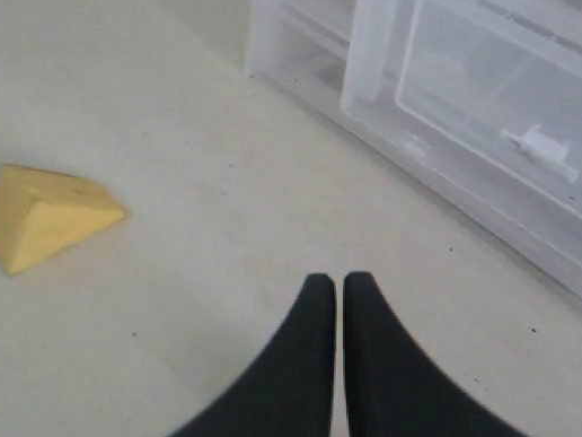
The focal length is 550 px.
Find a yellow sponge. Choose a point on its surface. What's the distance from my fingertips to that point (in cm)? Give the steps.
Where the fingertips would meet: pixel (342, 310), depth ≈ 12.0 cm
Yellow sponge: pixel (44, 211), depth ≈ 28.6 cm
Forward = object depth - fingertip depth = 28.6 - 12.0 = 16.6 cm
Right of the fingertips ≈ -15.3 cm
Down from the fingertips ≈ -0.7 cm
Distance = √(forward² + right² + down²) = √(16.6² + (-15.3)² + (-0.7)²) = 22.6 cm
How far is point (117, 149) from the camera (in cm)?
38.3
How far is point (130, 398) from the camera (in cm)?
26.0
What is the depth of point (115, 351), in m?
0.275
